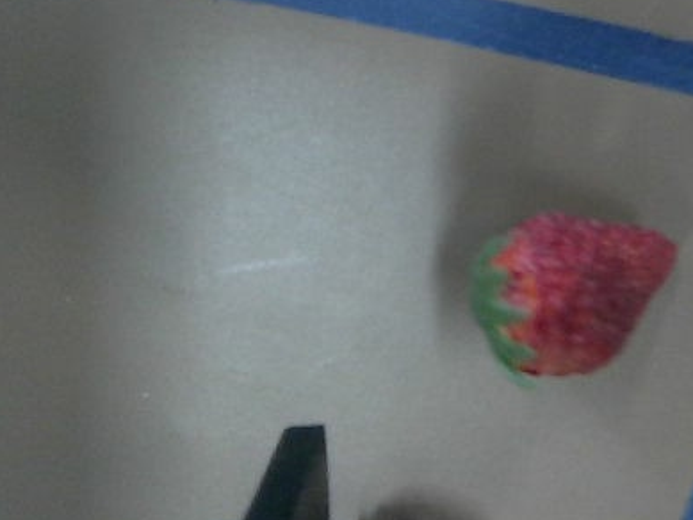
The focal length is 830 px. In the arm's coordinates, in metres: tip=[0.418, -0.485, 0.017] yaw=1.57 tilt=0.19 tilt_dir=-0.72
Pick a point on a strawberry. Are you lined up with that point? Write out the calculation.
Strawberry: at (567, 284)
Spot straight below the gripper: (522, 400)
Offset right in the picture ≈ 0.010 m
Offset up in the picture ≈ 0.036 m
Picture right, in the arm's axes = (cos(yaw), sin(yaw)) = (cos(1.57), sin(1.57)) = (0.001, 1.000)
Picture up, in the arm's axes = (-sin(yaw), cos(yaw)) = (-1.000, 0.001)
Move = offset right × picture right + offset up × picture up = 0.010 × (0.001, 1.000) + 0.036 × (-1.000, 0.001) = (-0.036, 0.010) m
New position = tip + move = (0.418, -0.485) + (-0.036, 0.010) = (0.382, -0.475) m
Distance to move = √((-0.036)² + 0.010²) = 0.037 m
Lined up (within 0.02 m)? 0.037 ≥ 0.02, so no
